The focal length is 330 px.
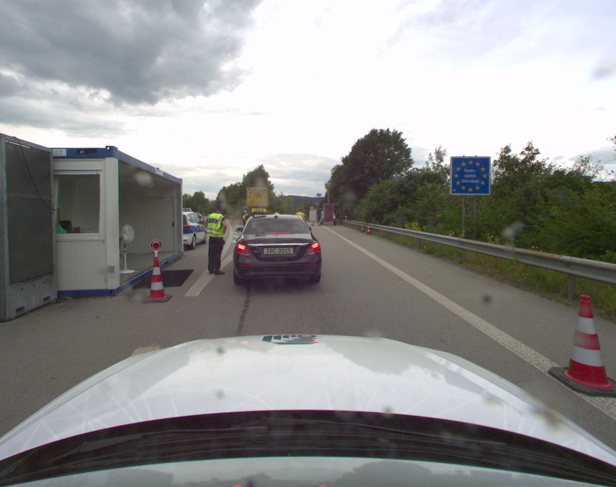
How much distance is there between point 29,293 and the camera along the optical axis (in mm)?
5019

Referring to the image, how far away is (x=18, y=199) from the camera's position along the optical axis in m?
4.74

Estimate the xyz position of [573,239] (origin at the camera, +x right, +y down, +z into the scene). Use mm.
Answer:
(7211, -167, 9615)

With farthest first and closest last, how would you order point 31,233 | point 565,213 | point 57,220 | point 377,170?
point 377,170 > point 565,213 > point 57,220 > point 31,233

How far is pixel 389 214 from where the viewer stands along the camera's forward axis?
23841 millimetres

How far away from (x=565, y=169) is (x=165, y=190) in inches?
615

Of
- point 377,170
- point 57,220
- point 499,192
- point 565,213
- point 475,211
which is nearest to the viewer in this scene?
point 57,220

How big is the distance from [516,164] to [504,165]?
0.66 m

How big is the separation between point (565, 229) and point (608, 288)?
316 centimetres

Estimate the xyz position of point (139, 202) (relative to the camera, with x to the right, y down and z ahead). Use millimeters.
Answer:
(-6158, -1478, 11481)

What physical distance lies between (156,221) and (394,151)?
36.2 m

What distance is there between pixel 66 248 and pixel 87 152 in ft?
5.99

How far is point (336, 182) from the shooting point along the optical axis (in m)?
60.0

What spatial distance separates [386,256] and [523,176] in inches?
265

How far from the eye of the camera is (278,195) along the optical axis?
6368cm

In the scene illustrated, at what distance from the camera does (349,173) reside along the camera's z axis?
43.1m

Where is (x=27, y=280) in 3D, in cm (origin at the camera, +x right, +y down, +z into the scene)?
(-448, 57, 502)

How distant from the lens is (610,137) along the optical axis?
10.6 metres

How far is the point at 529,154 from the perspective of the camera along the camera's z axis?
43.7 feet

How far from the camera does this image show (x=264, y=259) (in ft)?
20.0

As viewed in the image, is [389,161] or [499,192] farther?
[389,161]

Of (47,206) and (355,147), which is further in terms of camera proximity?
(355,147)

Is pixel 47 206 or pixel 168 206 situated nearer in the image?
pixel 47 206
